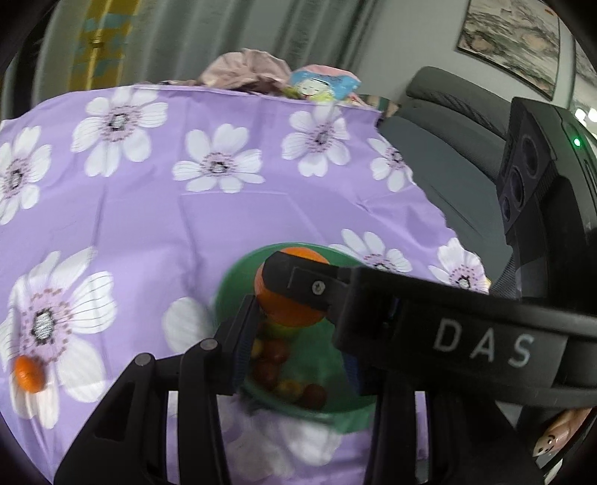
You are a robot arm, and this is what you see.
Q1. Roughly how far is the bowl at (231,276) from the grey sofa at (448,157) in the actual scene?
[a] 156.4 cm
[b] 571.7 cm
[c] 81.8 cm
[d] 299.1 cm
A1. c

Q2. Check which of the cartoon pouch at (321,84) and the purple flowered tablecloth at (231,216) is farther from the camera.
[a] the purple flowered tablecloth
[b] the cartoon pouch
A2. b

Q3. What depth would a depth sensor at the camera report for the spot at (436,69)?
[a] 71.4 cm
[b] 23.1 cm
[c] 40.6 cm
A3. a

